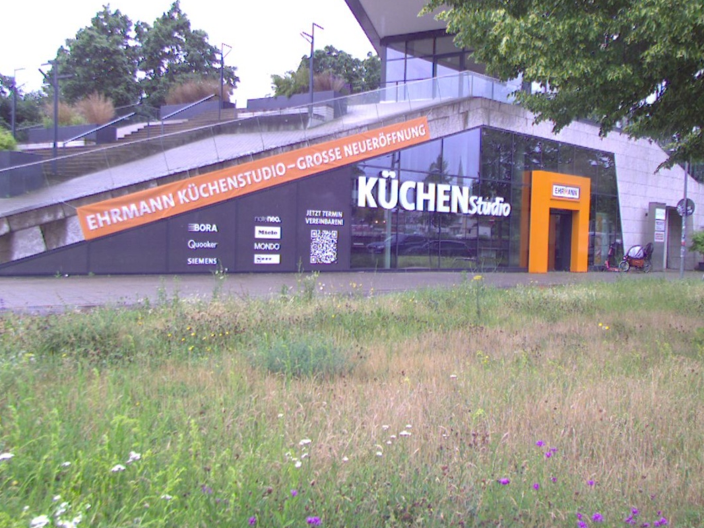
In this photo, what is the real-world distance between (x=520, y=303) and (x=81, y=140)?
733 inches

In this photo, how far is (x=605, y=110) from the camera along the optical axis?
980 cm

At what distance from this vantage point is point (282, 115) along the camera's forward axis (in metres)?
22.7

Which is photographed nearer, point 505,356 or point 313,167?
point 505,356

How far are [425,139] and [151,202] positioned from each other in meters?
9.87

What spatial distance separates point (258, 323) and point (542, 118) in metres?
5.44

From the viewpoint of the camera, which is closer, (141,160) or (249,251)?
(249,251)

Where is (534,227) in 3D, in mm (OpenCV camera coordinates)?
(7391, -1435, 26424)

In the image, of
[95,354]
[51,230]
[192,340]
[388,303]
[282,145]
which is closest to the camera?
[95,354]

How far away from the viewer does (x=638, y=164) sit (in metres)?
32.3

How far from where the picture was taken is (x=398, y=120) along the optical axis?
21.8 meters

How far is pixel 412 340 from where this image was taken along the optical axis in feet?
22.4

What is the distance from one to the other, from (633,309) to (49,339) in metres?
8.99

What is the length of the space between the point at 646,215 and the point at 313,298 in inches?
1091

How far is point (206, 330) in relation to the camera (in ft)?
23.8

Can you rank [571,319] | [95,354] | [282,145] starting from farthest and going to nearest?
[282,145]
[571,319]
[95,354]

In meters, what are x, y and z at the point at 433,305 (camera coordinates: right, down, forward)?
(1.39, 0.68, 11.16)

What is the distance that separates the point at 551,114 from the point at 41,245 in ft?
38.9

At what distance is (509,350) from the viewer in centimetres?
738

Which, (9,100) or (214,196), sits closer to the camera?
(214,196)

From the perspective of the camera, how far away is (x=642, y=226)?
32.9 metres

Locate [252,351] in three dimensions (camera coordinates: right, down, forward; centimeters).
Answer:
(-92, 78, 606)

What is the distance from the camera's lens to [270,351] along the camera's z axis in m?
6.16
